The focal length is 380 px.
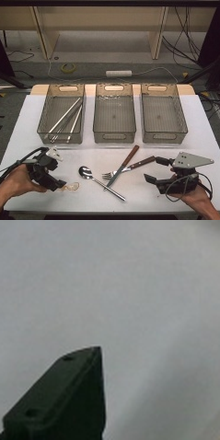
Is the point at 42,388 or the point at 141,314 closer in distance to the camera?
the point at 42,388

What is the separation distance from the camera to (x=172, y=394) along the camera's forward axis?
5.48 inches

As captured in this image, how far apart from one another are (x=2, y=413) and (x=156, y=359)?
60mm

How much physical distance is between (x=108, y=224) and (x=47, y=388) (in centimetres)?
9.0

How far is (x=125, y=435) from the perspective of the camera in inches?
5.52

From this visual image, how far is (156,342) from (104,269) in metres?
0.04

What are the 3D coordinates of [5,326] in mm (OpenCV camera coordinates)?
(-38, -1, 153)

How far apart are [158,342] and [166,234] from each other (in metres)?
0.04

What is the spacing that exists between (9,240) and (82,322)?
0.141 feet

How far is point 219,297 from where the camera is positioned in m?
0.14

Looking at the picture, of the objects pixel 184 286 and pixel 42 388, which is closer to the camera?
pixel 42 388

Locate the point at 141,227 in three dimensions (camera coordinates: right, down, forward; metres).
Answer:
(0.013, -0.040, 0.149)

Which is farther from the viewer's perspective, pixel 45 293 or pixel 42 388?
pixel 45 293

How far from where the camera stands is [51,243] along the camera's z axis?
154 millimetres

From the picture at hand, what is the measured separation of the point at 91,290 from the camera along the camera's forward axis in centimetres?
14.9

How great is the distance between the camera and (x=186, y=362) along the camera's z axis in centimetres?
14.0

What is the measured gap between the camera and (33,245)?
155 millimetres

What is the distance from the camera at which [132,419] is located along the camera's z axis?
141mm

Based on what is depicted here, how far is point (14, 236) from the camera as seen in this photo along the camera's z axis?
0.515 ft

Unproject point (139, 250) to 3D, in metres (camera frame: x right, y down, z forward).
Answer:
(0.012, -0.031, 0.148)

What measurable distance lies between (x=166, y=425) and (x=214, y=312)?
0.05 m
